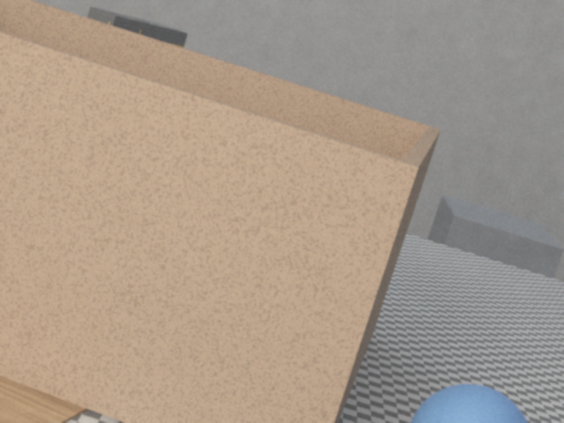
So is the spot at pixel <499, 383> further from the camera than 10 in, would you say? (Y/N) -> Y
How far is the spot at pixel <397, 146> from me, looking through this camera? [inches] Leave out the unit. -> 29.7
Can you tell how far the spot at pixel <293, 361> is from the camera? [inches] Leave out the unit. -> 19.2
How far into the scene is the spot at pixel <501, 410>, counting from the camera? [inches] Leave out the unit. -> 20.0
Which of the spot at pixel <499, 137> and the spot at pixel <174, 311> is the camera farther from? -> spot at pixel <499, 137>
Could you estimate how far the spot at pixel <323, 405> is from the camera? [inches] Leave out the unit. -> 19.2
